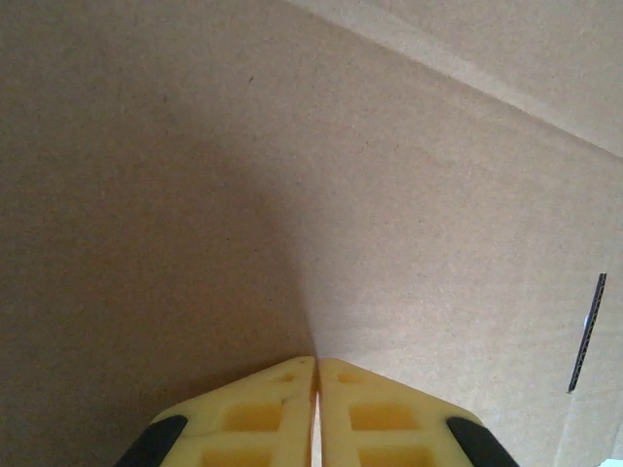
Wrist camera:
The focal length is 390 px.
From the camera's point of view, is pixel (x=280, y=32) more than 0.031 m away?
yes
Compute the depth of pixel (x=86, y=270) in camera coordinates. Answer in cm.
6.8
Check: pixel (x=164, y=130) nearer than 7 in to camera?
yes
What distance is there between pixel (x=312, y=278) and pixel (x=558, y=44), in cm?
11.4
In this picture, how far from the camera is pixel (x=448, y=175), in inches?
4.4
